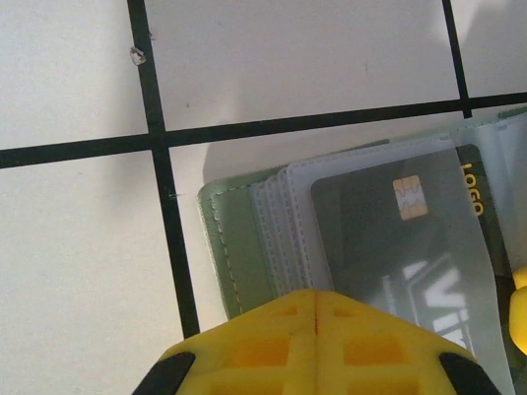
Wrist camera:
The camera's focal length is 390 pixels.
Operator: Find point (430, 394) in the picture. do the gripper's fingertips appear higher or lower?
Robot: higher
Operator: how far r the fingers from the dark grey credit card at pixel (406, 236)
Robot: approximately 1.2 inches
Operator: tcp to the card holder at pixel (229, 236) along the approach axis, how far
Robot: approximately 0.4 inches
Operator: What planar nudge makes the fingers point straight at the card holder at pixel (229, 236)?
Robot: left 0.8 inches; up 0.6 inches
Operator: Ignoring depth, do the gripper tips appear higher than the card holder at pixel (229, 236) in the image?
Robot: no
